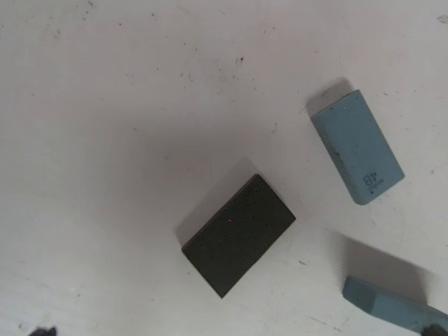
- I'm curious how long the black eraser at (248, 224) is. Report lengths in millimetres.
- Roughly 44 millimetres
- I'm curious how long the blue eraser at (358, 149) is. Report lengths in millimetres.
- Roughly 44 millimetres
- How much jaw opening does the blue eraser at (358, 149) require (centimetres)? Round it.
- Roughly 3 centimetres
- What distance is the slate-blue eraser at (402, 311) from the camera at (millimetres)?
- Roughly 148 millimetres
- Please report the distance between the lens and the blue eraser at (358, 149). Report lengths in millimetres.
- Roughly 168 millimetres
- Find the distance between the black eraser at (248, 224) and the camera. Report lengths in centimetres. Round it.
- Roughly 16 centimetres
